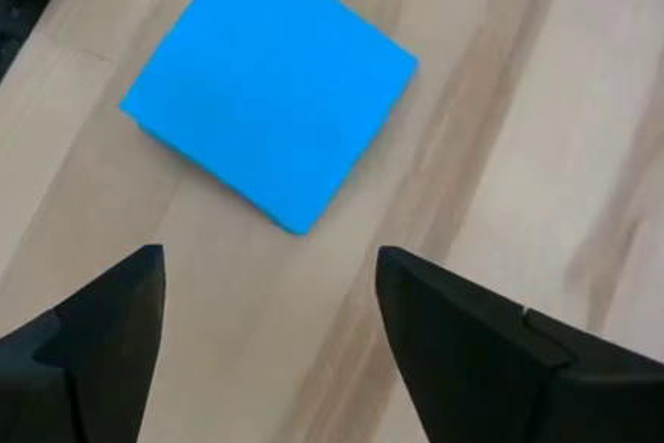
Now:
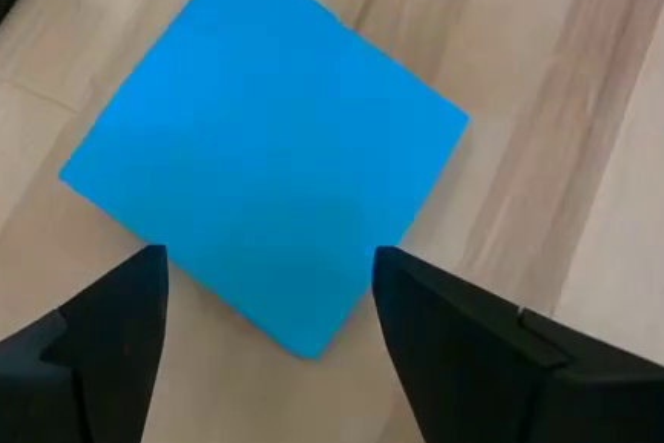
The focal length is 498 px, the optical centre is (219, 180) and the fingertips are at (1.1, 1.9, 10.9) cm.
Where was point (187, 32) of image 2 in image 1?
[213, 2]
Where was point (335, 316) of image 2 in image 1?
[317, 202]
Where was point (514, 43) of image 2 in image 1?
[454, 5]
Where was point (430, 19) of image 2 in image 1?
out of view
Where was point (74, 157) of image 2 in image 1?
[130, 92]
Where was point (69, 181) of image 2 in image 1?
[128, 111]
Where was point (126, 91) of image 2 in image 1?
[169, 44]
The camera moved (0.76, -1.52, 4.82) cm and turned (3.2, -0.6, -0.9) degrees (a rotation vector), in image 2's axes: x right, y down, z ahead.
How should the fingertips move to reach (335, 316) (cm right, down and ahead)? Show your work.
Match in image 1: (317, 202)
Lens distortion: small
Without the rotation = (317, 202) rotated by (-3.2, 0.6, 0.9) degrees = (322, 232)
Shift in y = 232 - 316 = -84 px
Pixels from centre = 232 - 180 = 52 px
Depth = (focal length × move down - pixels from centre × move ahead) / shift = (498 × (-1.52) - 52 × 4.82) / (-84) = (-756.96 - 250.64) / (-84) = -1007.6 / (-84) = 12.0 cm
Right of the camera = (x - centre x) × depth / focal length = (335 - 219) × 12.0 / 498 = 2.8 cm
Down from the camera = (y - centre y) × depth / focal length = (316 - 180) × 12.0 / 498 = 3.3 cm
From the fingertips = (right, down, depth) - fingertips = (2.8, 3.3, 12.0) - (1.1, 1.9, 10.9) = (1.7, 1.4, 1.1) cm
If I closed now, would that point be between the fingertips? maybe
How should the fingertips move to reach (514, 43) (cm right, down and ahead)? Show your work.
Match in image 1: (454, 5)
Lens distortion: small
Without the rotation = (454, 5) rotated by (-3.2, 0.6, 0.9) degrees = (459, 39)
Shift in x = 459 - 514 = -55 px
Pixels from centre = 459 - 219 = 240 px
Depth = (focal length × move right - pixels from centre × move ahead) / shift = (498 × 0.76 - 240 × 4.82) / (-55) = (378.48 - 1156.8) / (-55) = -778.32 / (-55) = 14.2 cm
Right of the camera = (x - centre x) × depth / focal length = (514 - 219) × 14.2 / 498 = 8.4 cm
Down from the camera = (y - centre y) × depth / focal length = (43 - 180) × 14.2 / 498 = -3.9 cm
From the fingertips = (right, down, depth) - fingertips = (8.4, -3.9, 14.2) - (1.1, 1.9, 10.9) = (7.3, -5.8, 3.3) cm
If I closed now, would that point be between the fingertips? no
